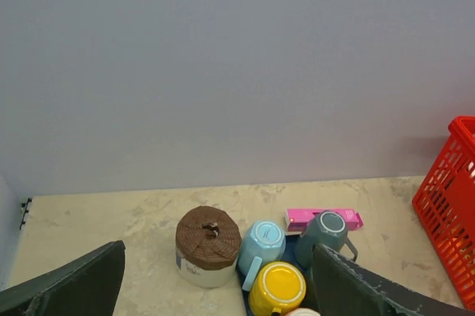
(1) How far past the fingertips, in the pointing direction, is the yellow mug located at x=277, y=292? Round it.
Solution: 6 inches
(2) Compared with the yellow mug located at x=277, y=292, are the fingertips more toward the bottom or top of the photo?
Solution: top
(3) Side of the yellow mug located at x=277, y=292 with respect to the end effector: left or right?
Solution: right
